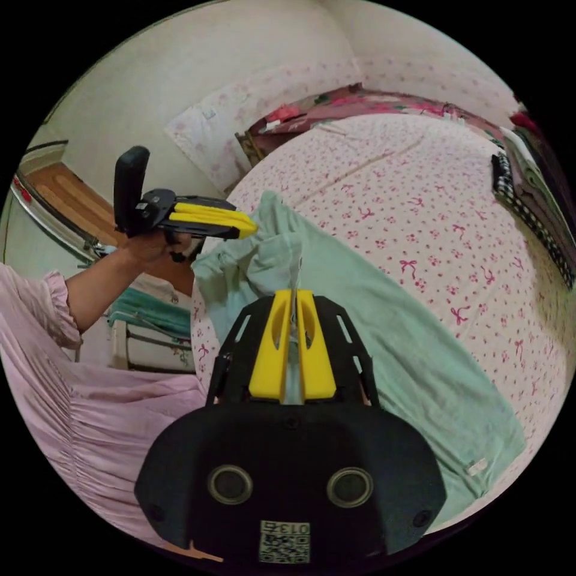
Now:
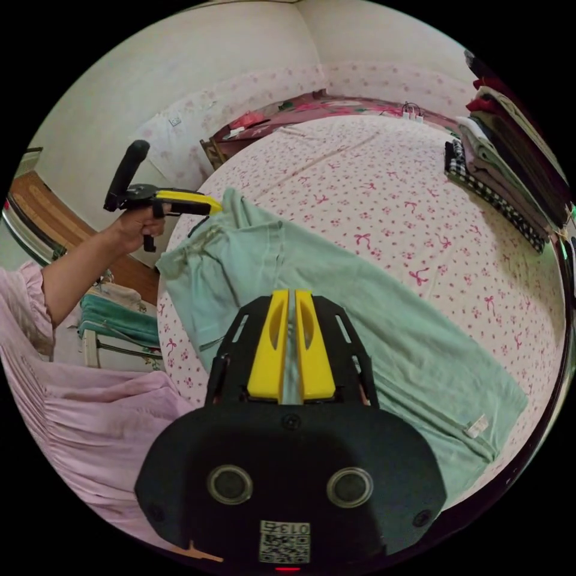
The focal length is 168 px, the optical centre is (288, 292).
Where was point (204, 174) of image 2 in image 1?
[241, 169]
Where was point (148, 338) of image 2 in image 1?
[178, 330]
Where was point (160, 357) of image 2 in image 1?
[189, 351]
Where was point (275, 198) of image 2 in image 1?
[317, 207]
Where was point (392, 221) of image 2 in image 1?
[439, 248]
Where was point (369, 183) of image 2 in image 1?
[418, 198]
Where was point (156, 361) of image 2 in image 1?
[184, 352]
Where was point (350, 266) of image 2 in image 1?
[393, 297]
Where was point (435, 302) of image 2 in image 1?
[469, 344]
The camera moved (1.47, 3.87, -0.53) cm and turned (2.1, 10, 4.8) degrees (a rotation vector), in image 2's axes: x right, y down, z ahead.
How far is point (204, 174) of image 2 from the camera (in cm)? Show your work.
Same point in image 1: (241, 169)
Lens distortion: too large to triangulate
Depth ~ 133.8 cm
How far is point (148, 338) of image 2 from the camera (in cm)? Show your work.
Same point in image 1: (178, 330)
Lens distortion: too large to triangulate
Depth ~ 55.8 cm
